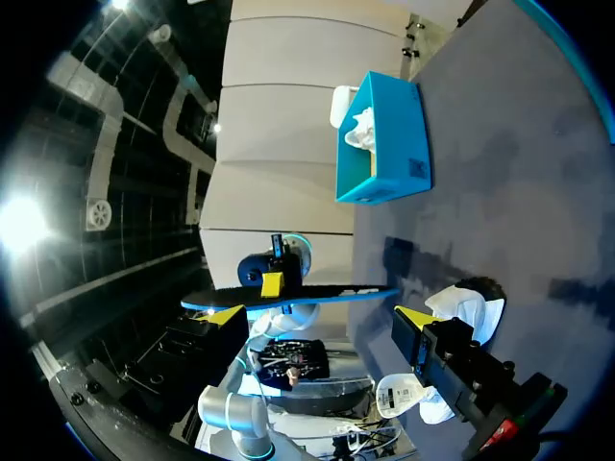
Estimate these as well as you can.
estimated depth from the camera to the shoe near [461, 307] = 0.2 m
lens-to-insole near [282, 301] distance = 0.2 m
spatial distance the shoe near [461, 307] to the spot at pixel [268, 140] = 2.0 m
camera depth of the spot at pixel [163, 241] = 3.8 m
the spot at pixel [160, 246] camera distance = 3.7 m
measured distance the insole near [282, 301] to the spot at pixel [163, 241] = 5.2 m
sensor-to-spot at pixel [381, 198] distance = 0.6 m
